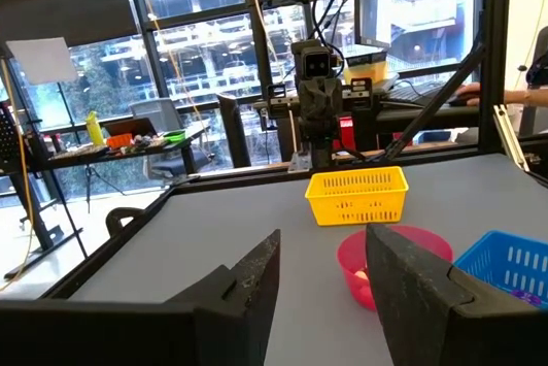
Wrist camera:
- To reach the pink bowl @ (351, 252), which vertical direction in the picture must the yellow basket @ (353, 196) travel?
A) down
B) up
- A)
- Quick check: is the yellow basket @ (353, 196) more than 4 inches wide?
A) Yes
B) No
- A)
